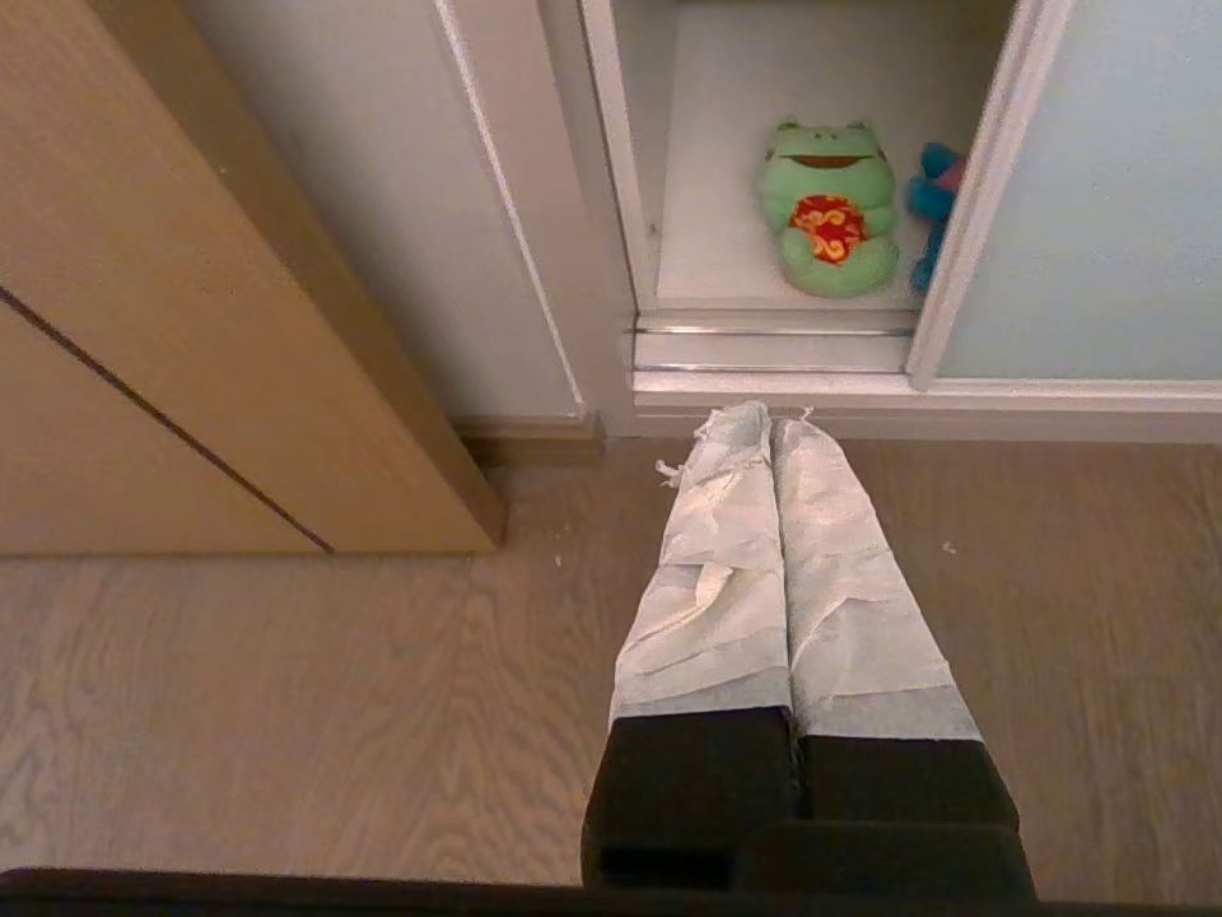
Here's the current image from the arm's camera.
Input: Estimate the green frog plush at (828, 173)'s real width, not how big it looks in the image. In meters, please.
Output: 0.122m
